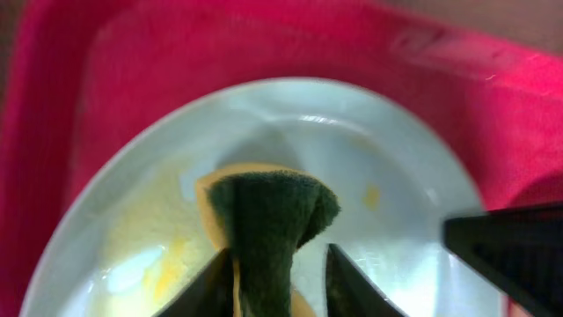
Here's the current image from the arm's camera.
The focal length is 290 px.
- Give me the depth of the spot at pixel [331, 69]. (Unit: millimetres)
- In this image, the depth of the spot at pixel [331, 69] is roughly 142mm.
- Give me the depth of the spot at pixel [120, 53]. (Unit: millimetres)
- In this image, the depth of the spot at pixel [120, 53] is roughly 114mm.
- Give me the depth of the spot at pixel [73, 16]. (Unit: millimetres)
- In this image, the depth of the spot at pixel [73, 16] is roughly 102mm.
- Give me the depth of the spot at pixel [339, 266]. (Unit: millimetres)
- In this image, the depth of the spot at pixel [339, 266] is roughly 75mm.
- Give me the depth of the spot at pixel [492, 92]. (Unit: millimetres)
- In this image, the depth of the spot at pixel [492, 92] is roughly 173mm.
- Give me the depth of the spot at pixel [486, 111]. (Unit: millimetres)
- In this image, the depth of the spot at pixel [486, 111] is roughly 170mm.
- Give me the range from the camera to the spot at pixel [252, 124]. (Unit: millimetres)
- The spot at pixel [252, 124] sits 126mm from the camera.
